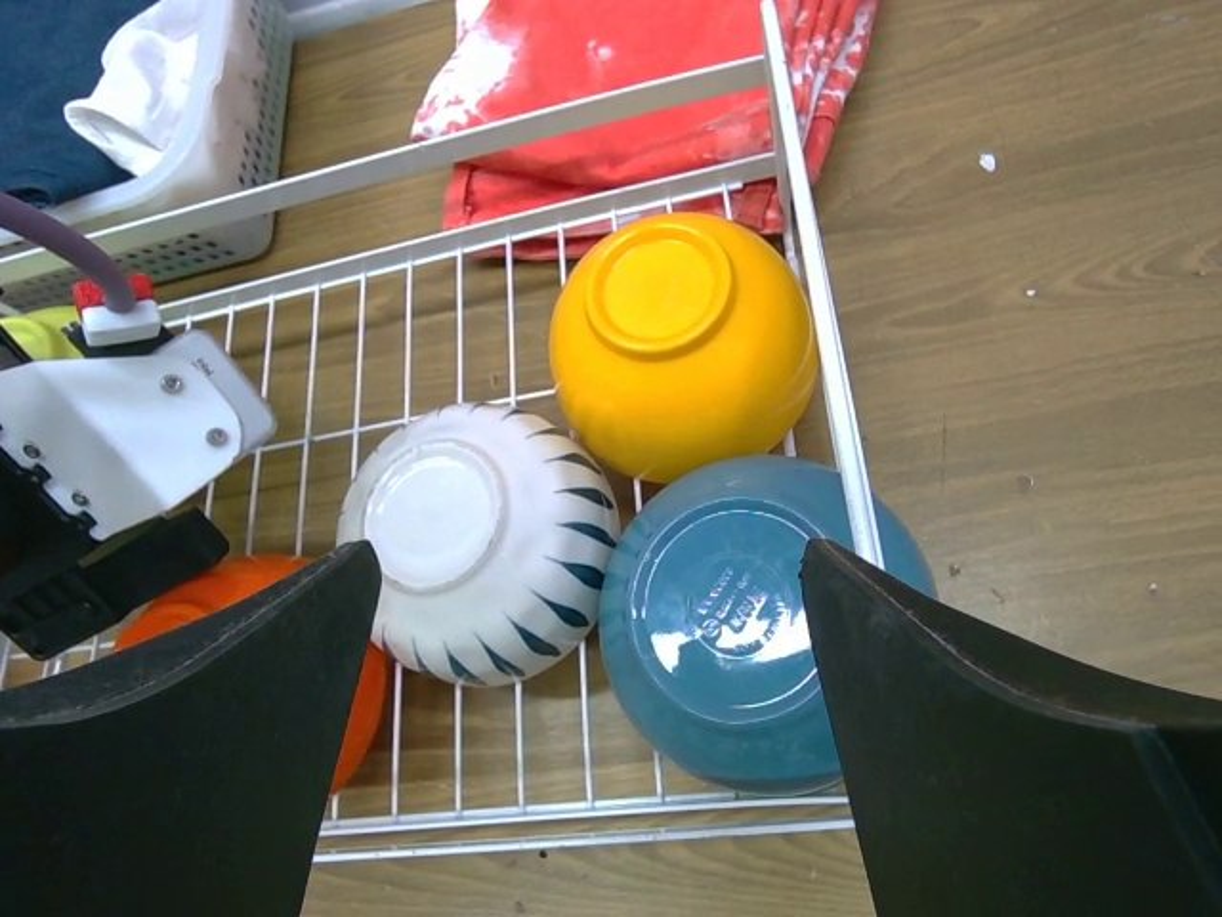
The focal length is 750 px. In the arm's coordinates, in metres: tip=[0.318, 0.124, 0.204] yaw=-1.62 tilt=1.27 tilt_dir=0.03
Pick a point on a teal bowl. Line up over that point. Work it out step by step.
Teal bowl: at (701, 612)
Going straight down, the gripper lands at: (677, 634)
Offset right in the image ≈ 0.008 m
Offset up in the image ≈ 0.006 m
Image right, in the arm's axes = (cos(yaw), sin(yaw)) = (cos(-1.62), sin(-1.62)) = (-0.049, -0.999)
Image up, in the arm's axes = (-sin(yaw), cos(yaw)) = (0.999, -0.049)
Move = offset right · image right + offset up · image up = 0.008 · (-0.049, -0.999) + 0.006 · (0.999, -0.049) = (0.006, -0.008) m
Goal = tip + move = (0.318, 0.124) + (0.006, -0.008) = (0.324, 0.116) m
Length of the move = √(0.006² + (-0.008)²) = 0.010 m
Lined up already (within 0.02 m)? 0.010 < 0.02, so yes
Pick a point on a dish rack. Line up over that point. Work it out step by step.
Dish rack: at (358, 342)
Going straight down, the gripper lands at: (677, 634)
Offset right in the image ≈ -0.190 m
Offset up in the image ≈ 0.185 m
Image right, in the arm's axes = (cos(yaw), sin(yaw)) = (cos(-1.62), sin(-1.62)) = (-0.049, -0.999)
Image up, in the arm's axes = (-sin(yaw), cos(yaw)) = (0.999, -0.049)
Move = offset right · image right + offset up · image up = -0.190 · (-0.049, -0.999) + 0.185 · (0.999, -0.049) = (0.194, 0.181) m
Goal = tip + move = (0.318, 0.124) + (0.194, 0.181) = (0.512, 0.305) m
Length of the move = √(0.194² + 0.181²) = 0.265 m
Lined up already (within 0.02 m)? 0.265 ≥ 0.02, so no
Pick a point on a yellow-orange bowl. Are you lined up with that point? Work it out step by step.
Yellow-orange bowl: at (684, 358)
Going straight down, the gripper lands at: (677, 634)
Offset right in the image ≈ 0.007 m
Offset up in the image ≈ 0.095 m
Image right, in the arm's axes = (cos(yaw), sin(yaw)) = (cos(-1.62), sin(-1.62)) = (-0.049, -0.999)
Image up, in the arm's axes = (-sin(yaw), cos(yaw)) = (0.999, -0.049)
Move = offset right · image right + offset up · image up = 0.007 · (-0.049, -0.999) + 0.095 · (0.999, -0.049) = (0.095, -0.012) m
Goal = tip + move = (0.318, 0.124) + (0.095, -0.012) = (0.413, 0.112) m
Length of the move = √(0.095² + (-0.012)²) = 0.096 m
Lined up (within 0.02 m)? 0.096 ≥ 0.02, so no
